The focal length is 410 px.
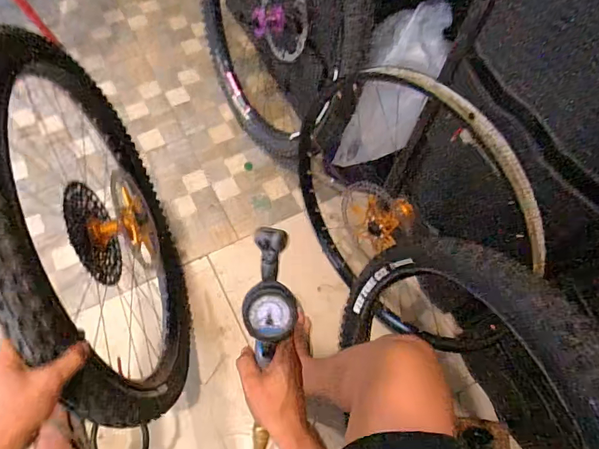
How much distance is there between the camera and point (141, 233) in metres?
0.742

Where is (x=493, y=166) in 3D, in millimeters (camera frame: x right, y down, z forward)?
(278, -84, 593)

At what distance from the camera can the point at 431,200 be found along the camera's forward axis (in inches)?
27.66

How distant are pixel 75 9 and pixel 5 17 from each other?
34.2cm

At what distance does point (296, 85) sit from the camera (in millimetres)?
1095

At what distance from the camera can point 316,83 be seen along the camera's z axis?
3.272 ft

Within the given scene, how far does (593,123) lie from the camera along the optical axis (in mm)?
489

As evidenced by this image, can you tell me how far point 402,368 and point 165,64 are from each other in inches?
51.90

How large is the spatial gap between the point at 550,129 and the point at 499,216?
0.132 metres

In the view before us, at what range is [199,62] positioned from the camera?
1.428 m

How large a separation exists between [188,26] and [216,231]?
844 mm

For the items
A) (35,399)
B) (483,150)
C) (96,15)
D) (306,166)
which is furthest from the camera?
(96,15)

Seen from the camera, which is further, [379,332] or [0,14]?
[0,14]

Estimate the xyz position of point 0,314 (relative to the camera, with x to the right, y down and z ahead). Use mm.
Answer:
(-312, 94, 414)

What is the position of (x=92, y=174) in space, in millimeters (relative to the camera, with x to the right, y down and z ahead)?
(-398, -96, 771)

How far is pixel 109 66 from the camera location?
4.620 ft

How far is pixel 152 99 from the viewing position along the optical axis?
135.3cm

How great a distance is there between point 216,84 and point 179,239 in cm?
57.3

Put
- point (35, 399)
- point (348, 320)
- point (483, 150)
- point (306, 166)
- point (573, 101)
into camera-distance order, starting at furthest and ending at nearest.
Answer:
point (306, 166) → point (348, 320) → point (483, 150) → point (573, 101) → point (35, 399)

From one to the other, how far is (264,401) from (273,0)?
38.22 inches

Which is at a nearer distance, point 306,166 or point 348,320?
point 348,320

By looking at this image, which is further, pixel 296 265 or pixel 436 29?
pixel 296 265

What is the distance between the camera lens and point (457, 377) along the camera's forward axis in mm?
1010
